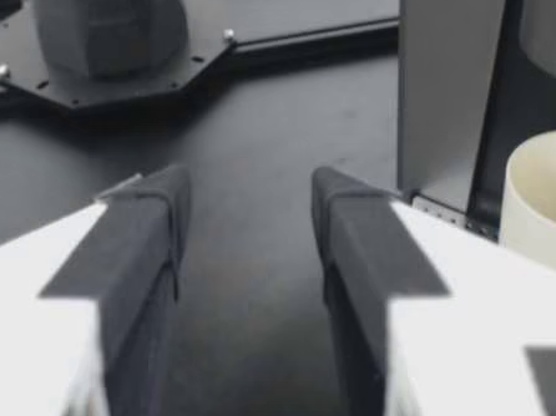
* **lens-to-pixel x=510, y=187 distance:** 16 inches.
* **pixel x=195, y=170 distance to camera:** 23 inches.
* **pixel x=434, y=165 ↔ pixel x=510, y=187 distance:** 4 inches.
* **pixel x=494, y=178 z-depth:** 19 inches.
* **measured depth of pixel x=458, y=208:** 20 inches.
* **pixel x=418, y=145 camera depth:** 19 inches.
